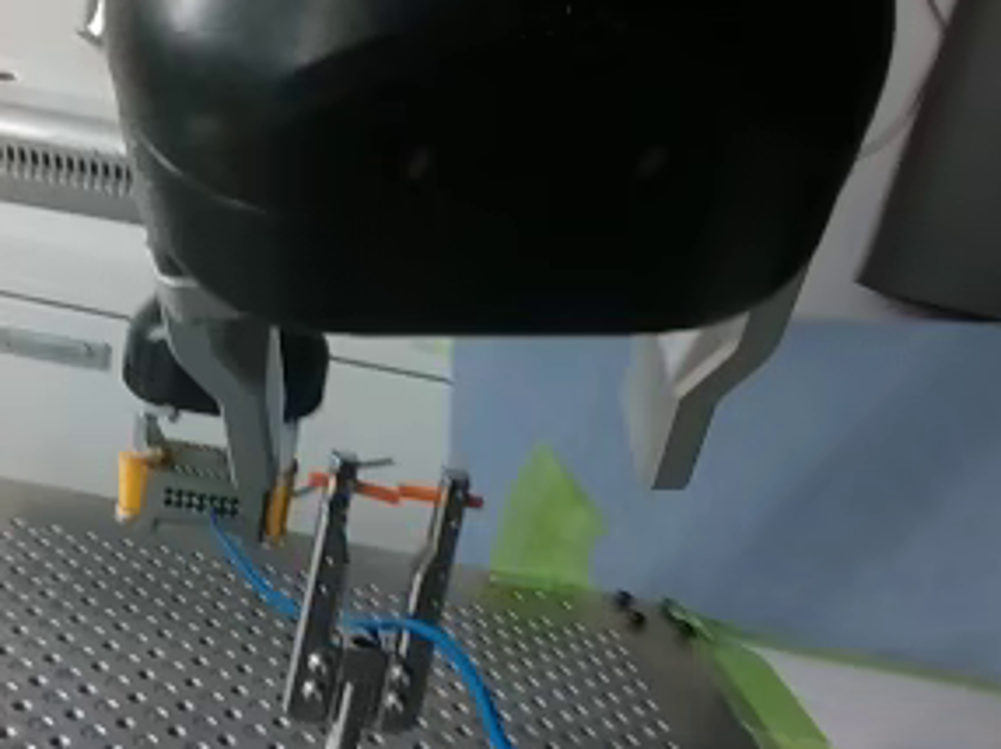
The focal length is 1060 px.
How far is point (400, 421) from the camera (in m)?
1.112
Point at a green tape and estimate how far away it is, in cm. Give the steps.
Location: (551, 526)
Endpoints: (504, 506), (602, 532)
Size in pixels = √((602 - 504)² + (532 - 506)²) = 101 px
Physical size ≈ 6.7 cm
Depth = focal length × physical size / size in pixels = 1060 × 6.7 / 101 = 70.3 cm
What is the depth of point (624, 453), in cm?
96.4
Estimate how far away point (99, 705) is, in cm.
42.8
